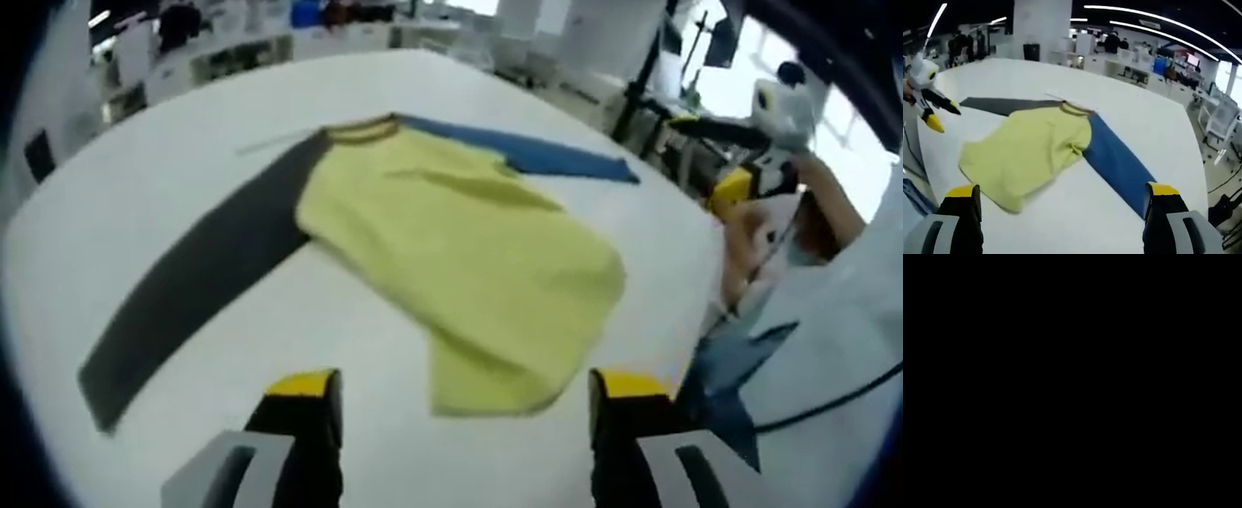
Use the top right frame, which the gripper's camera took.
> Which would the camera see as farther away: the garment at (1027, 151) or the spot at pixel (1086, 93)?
spot at pixel (1086, 93)
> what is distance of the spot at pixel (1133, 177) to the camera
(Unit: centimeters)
29.4
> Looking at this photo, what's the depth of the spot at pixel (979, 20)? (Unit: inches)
137.6
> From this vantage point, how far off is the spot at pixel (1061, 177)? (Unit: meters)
0.286
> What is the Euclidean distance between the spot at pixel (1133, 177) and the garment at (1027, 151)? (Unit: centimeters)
25.8
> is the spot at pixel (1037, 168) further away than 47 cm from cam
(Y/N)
N
